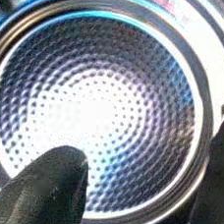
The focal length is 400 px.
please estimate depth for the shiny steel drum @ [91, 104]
0.59 m, roughly.
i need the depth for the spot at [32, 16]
Somewhere near 0.58 m.
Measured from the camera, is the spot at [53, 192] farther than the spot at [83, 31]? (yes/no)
no
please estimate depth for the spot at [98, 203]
It's roughly 0.58 m from the lens.
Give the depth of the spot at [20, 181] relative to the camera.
0.08 m or so.
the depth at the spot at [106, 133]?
I'd say 0.59 m.
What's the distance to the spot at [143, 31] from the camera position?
Looks like 0.59 m.
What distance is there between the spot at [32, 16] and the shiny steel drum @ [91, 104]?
Looks like 0.14 m.
